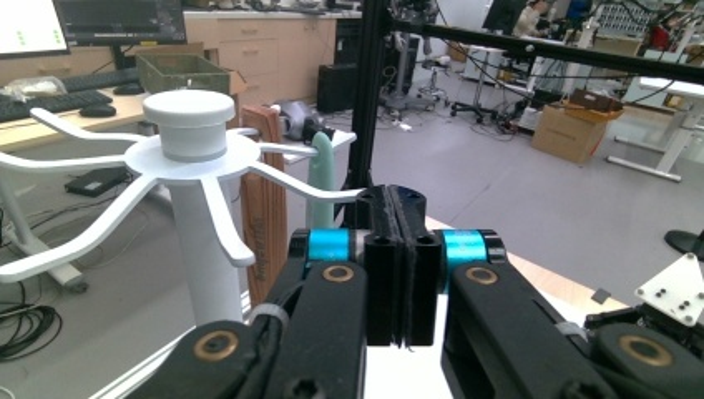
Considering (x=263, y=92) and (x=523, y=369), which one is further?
(x=263, y=92)

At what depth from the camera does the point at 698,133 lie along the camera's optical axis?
3.481 meters

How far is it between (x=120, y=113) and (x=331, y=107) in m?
2.283

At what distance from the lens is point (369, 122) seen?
1.537 m

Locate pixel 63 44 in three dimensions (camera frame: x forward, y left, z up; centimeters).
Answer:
(131.9, 106.4, 57.0)

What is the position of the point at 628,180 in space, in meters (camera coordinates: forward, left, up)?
(2.729, -2.111, 0.140)

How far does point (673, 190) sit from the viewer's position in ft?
8.683

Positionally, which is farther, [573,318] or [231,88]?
[231,88]

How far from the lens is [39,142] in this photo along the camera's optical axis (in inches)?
41.79

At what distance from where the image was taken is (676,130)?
9.150ft

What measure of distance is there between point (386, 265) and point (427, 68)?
13.462 ft

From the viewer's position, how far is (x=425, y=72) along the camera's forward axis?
388.4cm

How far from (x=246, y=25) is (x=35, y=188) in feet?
5.602

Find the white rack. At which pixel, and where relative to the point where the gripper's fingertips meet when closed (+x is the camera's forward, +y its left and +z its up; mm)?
(190, 157), offset (-8, 57, 20)

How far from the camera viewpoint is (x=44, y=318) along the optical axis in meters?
1.250

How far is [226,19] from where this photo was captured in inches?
99.38

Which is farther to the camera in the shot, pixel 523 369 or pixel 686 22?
pixel 686 22

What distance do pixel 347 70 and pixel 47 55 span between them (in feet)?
7.833
